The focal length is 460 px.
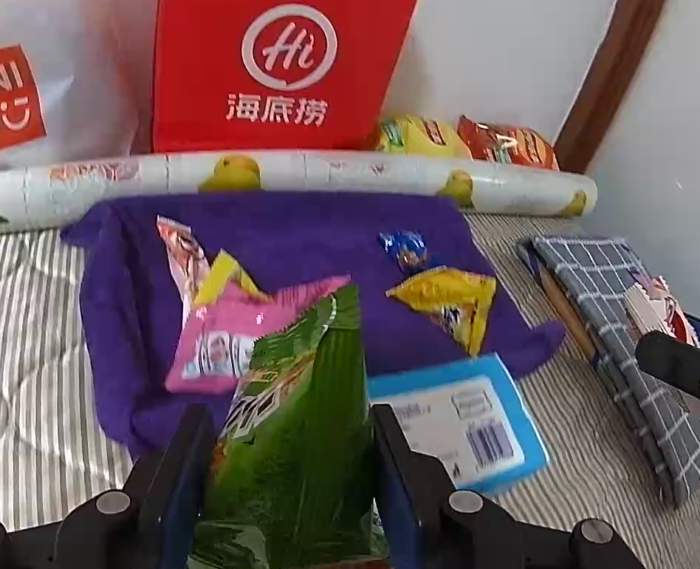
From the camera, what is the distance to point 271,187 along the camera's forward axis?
397 millimetres

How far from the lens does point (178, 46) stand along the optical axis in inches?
12.58

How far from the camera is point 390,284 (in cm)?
41.0

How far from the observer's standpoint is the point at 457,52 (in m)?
0.562

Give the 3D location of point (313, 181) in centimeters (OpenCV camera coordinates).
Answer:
(-3.2, -9.5, 41.1)

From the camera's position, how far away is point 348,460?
0.305 feet

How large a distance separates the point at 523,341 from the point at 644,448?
0.623ft

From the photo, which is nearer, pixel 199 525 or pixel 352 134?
pixel 199 525

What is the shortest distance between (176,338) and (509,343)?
26.6 centimetres

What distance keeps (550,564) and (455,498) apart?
2.3 cm

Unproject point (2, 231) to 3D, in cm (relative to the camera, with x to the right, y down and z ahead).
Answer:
(-29.8, -5.0, 30.8)

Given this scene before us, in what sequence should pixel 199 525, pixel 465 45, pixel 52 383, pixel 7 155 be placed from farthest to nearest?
1. pixel 465 45
2. pixel 7 155
3. pixel 52 383
4. pixel 199 525

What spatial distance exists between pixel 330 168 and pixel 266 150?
62mm

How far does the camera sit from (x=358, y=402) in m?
0.094

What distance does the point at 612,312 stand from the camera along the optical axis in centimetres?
44.6

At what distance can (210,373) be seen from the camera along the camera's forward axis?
262 mm

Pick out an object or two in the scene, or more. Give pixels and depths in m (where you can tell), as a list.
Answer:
- green snack bag (296, 445): 0.088 m
- rolled fruit-print mat (237, 179): 0.376 m
- red paper bag (289, 32): 0.345 m
- pink packet (244, 335)
- purple cloth (289, 246): 0.406 m
- yellow packet (451, 305): 0.364 m
